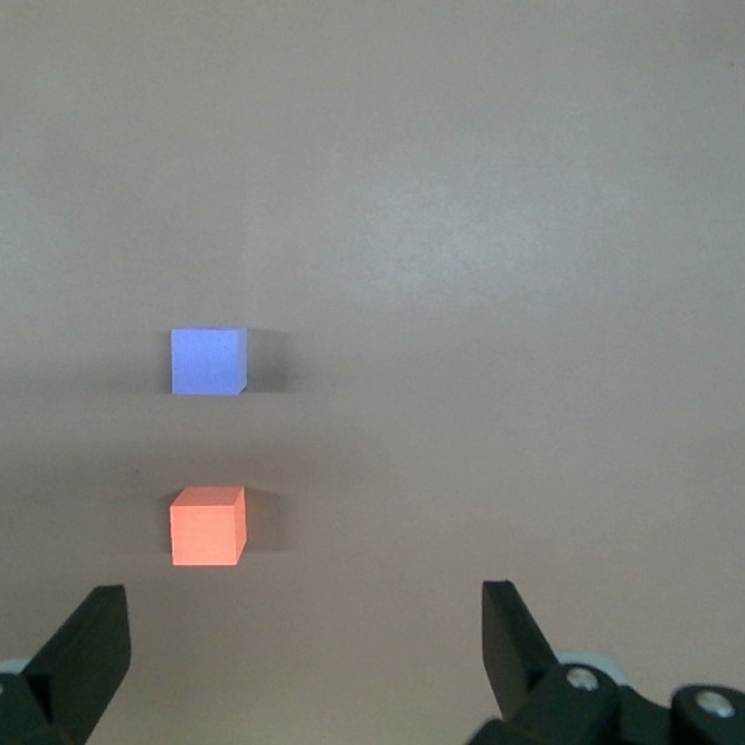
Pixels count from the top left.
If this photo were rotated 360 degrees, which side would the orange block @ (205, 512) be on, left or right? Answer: Left
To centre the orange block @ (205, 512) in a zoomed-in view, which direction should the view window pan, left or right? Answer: Left
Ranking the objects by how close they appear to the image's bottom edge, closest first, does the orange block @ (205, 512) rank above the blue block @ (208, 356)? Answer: Yes
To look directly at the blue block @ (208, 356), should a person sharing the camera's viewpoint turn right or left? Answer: Left
